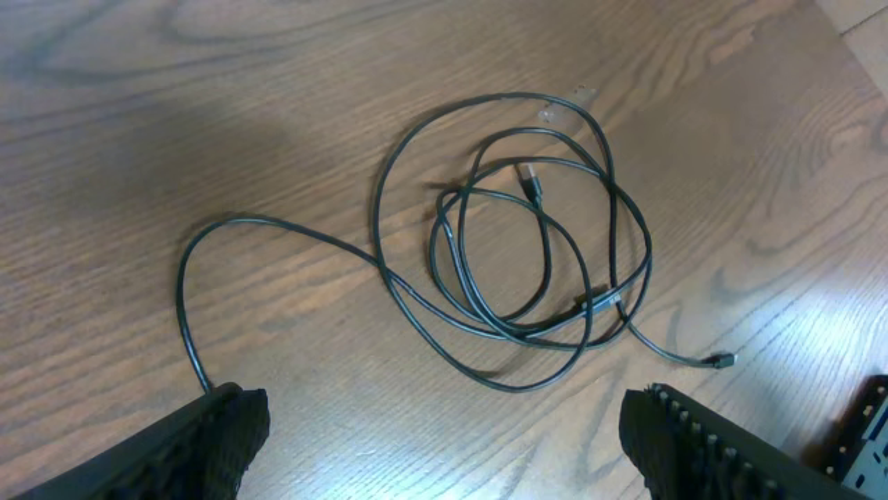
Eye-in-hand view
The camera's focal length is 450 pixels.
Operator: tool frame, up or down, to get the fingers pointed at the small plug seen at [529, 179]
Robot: down
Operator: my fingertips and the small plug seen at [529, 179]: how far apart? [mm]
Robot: about 329 mm
